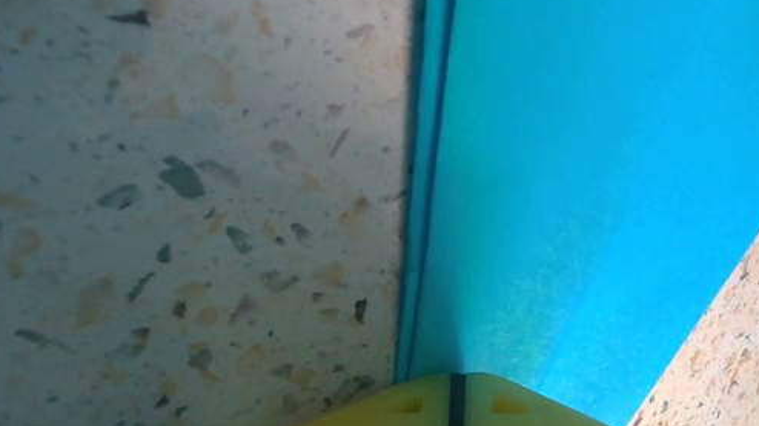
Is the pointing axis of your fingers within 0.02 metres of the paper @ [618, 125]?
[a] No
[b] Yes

[a]

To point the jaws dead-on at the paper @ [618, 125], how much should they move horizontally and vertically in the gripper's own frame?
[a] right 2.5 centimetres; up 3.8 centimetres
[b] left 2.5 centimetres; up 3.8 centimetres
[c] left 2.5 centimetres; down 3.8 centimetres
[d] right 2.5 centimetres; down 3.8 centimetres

[a]

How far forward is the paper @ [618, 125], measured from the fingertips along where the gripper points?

2.2 centimetres

